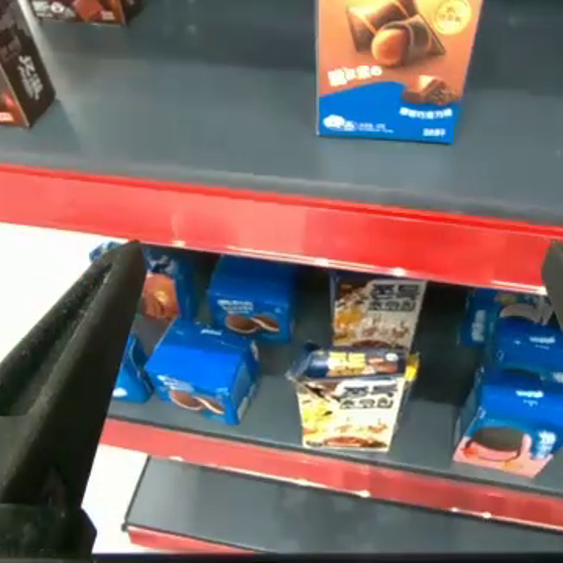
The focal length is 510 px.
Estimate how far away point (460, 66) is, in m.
0.283
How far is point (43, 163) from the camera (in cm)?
32.7
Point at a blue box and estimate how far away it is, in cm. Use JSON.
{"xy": [398, 71], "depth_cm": 28.9}
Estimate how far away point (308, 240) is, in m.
0.307
